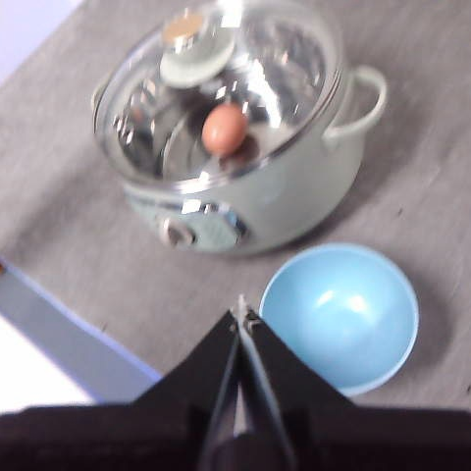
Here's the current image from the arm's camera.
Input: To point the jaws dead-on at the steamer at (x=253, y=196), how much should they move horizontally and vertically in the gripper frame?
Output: right: 0.4 inches, down: 1.1 inches
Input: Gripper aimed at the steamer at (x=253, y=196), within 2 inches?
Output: yes
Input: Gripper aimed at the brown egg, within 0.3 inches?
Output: no
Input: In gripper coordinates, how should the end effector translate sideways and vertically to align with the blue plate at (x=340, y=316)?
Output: right: 3.4 inches, down: 5.3 inches
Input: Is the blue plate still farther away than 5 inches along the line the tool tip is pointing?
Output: yes
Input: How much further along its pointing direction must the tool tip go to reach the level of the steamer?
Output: 8.9 inches
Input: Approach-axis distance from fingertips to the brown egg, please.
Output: 13.0 inches
